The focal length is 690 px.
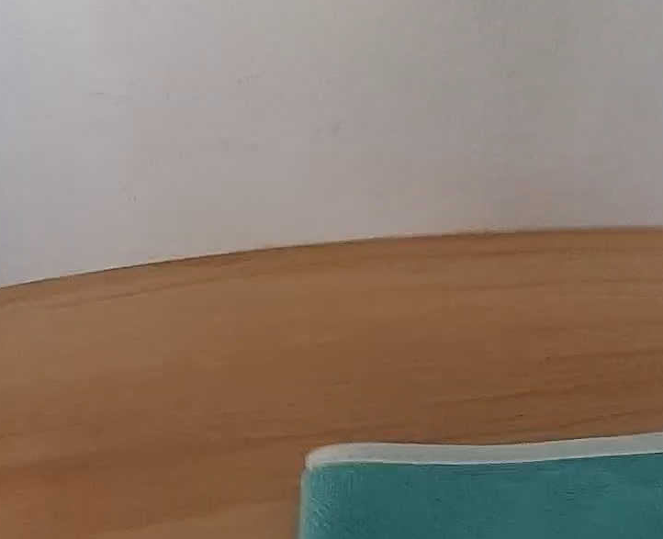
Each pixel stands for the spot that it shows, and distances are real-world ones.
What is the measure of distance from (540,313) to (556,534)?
0.308ft

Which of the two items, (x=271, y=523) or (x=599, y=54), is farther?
(x=599, y=54)

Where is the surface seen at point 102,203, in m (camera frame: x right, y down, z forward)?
(-0.088, -0.028, 0.260)

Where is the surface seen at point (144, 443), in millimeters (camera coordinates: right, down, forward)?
(-63, 56, 220)

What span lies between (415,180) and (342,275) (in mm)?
47

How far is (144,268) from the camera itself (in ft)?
0.923

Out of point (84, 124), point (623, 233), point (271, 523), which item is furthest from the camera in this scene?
point (623, 233)

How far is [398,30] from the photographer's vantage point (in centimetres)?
22.8

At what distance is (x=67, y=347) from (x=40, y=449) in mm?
45

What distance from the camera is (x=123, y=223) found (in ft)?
0.877

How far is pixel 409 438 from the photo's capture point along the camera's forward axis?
0.712ft

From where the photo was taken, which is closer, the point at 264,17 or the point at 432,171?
the point at 264,17

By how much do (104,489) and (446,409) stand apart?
0.116 meters

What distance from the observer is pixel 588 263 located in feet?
0.908

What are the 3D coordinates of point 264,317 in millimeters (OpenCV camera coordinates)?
(-25, 18, 259)

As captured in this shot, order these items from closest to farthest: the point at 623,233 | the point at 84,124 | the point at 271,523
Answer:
the point at 271,523 → the point at 84,124 → the point at 623,233

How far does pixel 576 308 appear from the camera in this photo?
25.8 cm

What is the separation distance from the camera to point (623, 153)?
27.0 cm

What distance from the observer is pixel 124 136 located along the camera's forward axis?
0.241 meters

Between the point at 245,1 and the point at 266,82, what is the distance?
32 millimetres

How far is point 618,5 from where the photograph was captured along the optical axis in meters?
0.225

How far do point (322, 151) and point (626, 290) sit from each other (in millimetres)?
132
